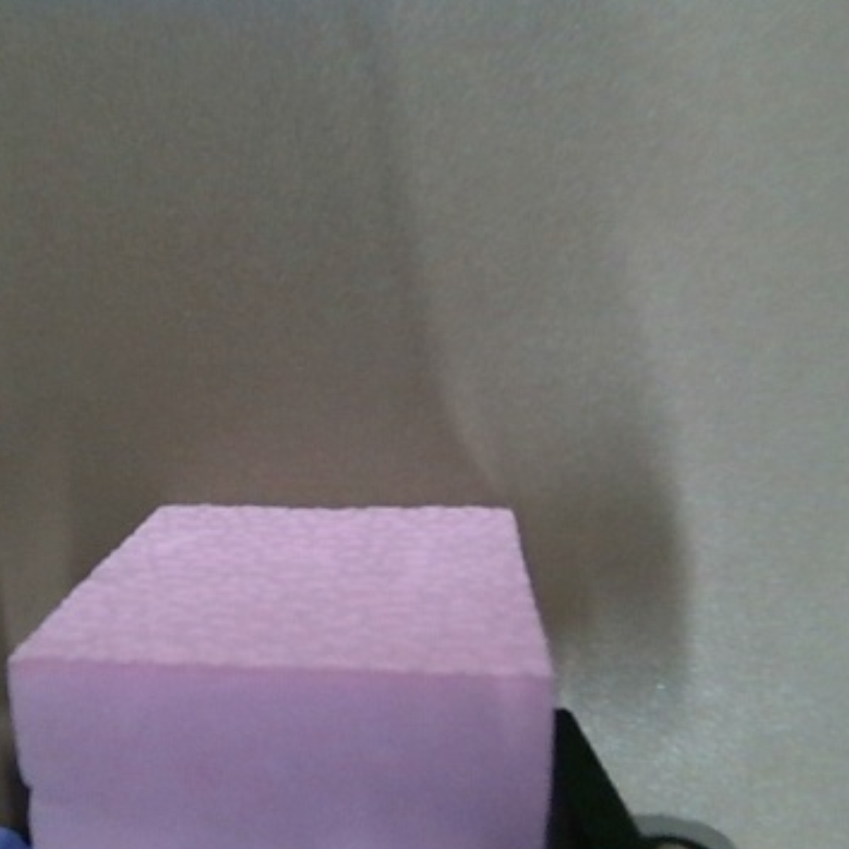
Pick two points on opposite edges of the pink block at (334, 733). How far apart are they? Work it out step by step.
Actual span ≈ 6.1 cm
Endpoints: (15, 733), (550, 733)
Span in the image = 550 - 15 = 535 px
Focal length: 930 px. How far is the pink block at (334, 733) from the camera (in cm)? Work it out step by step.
Depth = focal length · actual span / span in the image = 930 · 6.1 / 535 = 10.6 cm
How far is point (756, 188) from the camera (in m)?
0.143
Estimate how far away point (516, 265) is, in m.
0.149
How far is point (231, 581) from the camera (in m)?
0.127
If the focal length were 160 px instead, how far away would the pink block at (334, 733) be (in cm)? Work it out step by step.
Depth = focal length · actual span / span in the image = 160 · 6.1 / 535 = 1.8 cm
